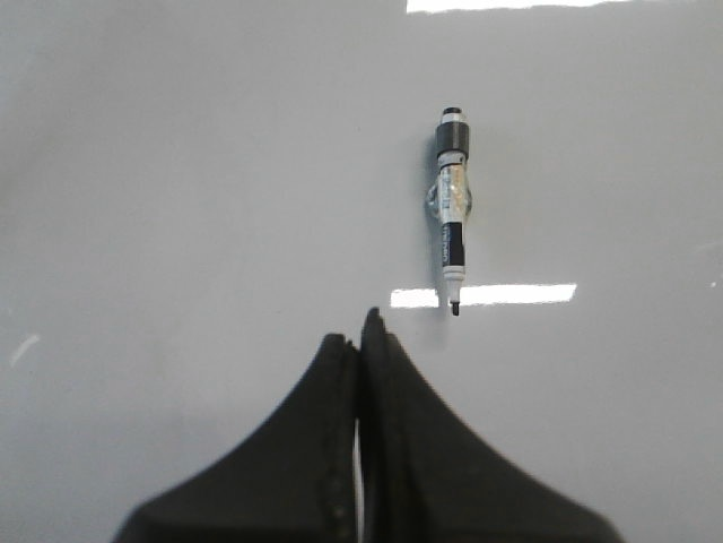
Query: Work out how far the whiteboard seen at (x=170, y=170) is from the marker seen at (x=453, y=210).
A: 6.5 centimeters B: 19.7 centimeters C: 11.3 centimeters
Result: B
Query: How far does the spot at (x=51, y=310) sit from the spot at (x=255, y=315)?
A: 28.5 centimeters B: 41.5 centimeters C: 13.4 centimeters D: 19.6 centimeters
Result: C
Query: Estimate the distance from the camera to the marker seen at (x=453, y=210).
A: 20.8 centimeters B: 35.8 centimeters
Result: B
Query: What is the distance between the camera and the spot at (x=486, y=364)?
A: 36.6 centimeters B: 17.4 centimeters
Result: A
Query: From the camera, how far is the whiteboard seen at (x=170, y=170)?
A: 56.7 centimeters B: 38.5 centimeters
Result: B
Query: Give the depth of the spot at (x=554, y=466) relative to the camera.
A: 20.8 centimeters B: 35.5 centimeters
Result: B
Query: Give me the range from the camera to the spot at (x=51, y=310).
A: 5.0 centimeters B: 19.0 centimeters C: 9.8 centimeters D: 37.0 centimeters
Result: D
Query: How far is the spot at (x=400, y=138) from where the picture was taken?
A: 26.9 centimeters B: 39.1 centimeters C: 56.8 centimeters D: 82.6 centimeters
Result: B
